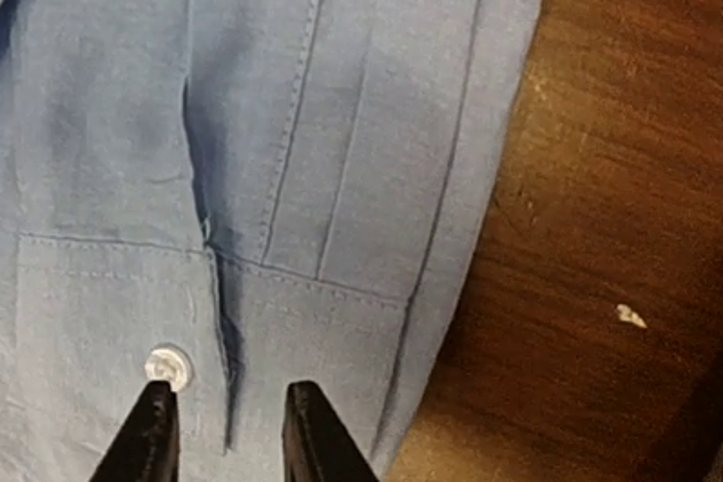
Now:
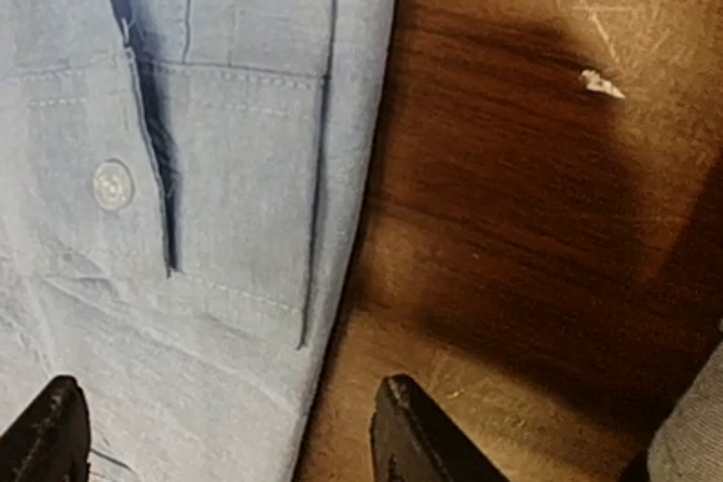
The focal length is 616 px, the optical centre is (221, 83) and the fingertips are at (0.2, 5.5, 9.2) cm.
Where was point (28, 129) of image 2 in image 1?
[65, 297]
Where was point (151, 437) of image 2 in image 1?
out of view
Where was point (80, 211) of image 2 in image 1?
[125, 385]
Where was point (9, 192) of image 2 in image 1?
[36, 354]
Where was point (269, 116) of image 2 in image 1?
[352, 331]
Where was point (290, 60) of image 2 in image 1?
[380, 283]
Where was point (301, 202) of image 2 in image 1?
[374, 407]
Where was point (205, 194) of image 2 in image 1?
[272, 389]
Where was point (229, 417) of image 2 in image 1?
out of view
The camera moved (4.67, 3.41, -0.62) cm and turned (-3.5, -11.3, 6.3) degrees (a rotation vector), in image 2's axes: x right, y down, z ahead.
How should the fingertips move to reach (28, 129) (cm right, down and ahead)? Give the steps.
In image 1: (65, 297)
Lens distortion: large, but it mostly cancels out here
With the camera's turn undone = (65, 297) rotated by (3.5, 11.3, -6.3) degrees = (212, 259)
Parallax in x = 212 - 28 = 184 px
Pixels from centre = 212 - 221 = -9 px
Depth = (focal length · move right - pixels from centre · move ahead) / parallax = (616 · 4.67 - (-9) · (-0.62)) / 184 = (2876.72 - 5.58) / 184 = 2871.14 / 184 = 15.6 cm
Right of the camera ≈ -5.1 cm
Down from the camera ≈ 1.2 cm
From the fingertips = (right, down, depth) - fingertips = (-5.1, 1.2, 15.6) - (0.2, 5.5, 9.2) = (-5.3, -4.3, 6.4) cm
Between the fingers? no
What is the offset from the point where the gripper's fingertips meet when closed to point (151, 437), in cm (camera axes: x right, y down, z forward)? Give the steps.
In image 1: out of view, so can't triangulate
Depth by eye ≈ 14.3 cm
Right of the camera ≈ -1.8 cm
Down from the camera ≈ 9.3 cm
From the fingertips = (right, down, depth) - fingertips = (-1.8, 9.3, 14.3) - (0.2, 5.5, 9.2) = (-2.0, 3.8, 5.1) cm
Between the fingers? no
